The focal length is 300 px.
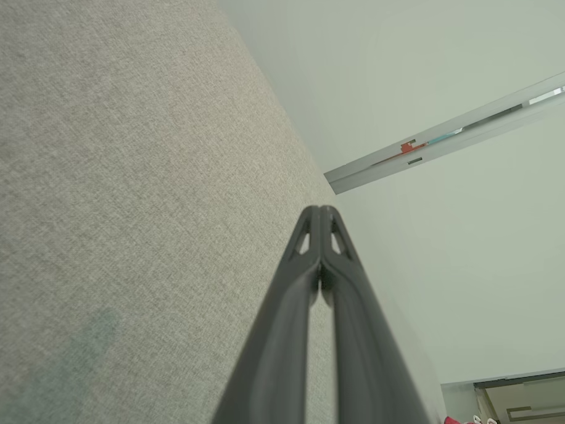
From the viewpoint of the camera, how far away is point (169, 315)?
0.175 m

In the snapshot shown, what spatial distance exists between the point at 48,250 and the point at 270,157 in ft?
0.710

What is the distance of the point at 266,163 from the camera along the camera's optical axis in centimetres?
30.9

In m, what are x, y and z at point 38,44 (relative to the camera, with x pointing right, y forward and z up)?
(-0.129, 0.159, 0.089)

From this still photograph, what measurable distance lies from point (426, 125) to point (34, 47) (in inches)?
27.30

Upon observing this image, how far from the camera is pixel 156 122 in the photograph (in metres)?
0.207

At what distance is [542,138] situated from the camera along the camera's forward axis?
2.000ft

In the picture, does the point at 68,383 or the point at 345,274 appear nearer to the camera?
the point at 345,274

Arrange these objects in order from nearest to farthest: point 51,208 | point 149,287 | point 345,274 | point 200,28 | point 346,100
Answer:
point 345,274, point 51,208, point 149,287, point 200,28, point 346,100

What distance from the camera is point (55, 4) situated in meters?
0.174

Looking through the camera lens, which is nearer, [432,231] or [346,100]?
[346,100]

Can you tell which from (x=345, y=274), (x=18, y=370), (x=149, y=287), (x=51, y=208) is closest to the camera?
(x=345, y=274)

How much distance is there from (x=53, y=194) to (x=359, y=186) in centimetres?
72.5

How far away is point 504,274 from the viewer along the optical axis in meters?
0.830

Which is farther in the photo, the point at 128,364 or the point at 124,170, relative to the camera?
the point at 124,170

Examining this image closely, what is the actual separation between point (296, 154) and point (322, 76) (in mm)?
369

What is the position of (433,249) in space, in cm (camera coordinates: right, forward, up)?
(44.0, 84.3, -10.9)

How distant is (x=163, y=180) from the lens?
19.6cm

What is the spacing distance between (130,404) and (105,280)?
0.060 metres

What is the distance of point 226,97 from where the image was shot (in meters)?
0.289

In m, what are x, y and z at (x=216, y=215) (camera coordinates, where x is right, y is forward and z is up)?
(-0.048, 0.224, -0.002)

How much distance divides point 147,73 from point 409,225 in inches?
30.23

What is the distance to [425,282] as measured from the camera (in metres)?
0.918
